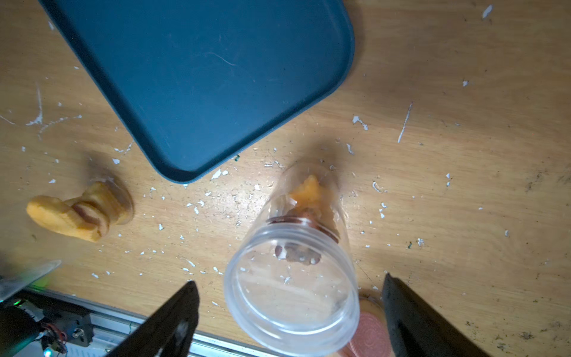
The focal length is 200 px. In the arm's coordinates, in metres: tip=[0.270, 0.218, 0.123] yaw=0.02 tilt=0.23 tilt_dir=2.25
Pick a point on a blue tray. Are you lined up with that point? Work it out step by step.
Blue tray: pixel (205, 72)
Where the gripper would land: (306, 196)
Error right in the image ~ -0.096 m
Error up in the image ~ 0.109 m
Image right, in the arm's axes = (cos(yaw), sin(yaw)) = (cos(0.02), sin(0.02)) = (1.000, 0.020)
Image up, in the arm's axes = (-sin(yaw), cos(yaw)) = (-0.020, 1.000)
Move = error right * image right + error up * image up = -0.096 * (1.000, 0.020) + 0.109 * (-0.020, 1.000) = (-0.098, 0.107) m
Goal = tip + move = (0.270, 0.218) + (-0.098, 0.107) = (0.172, 0.325) m
Distance to move = sqrt((-0.098)**2 + 0.107**2) = 0.145 m
Lined up (within 0.02 m)? 0.145 >= 0.02, so no
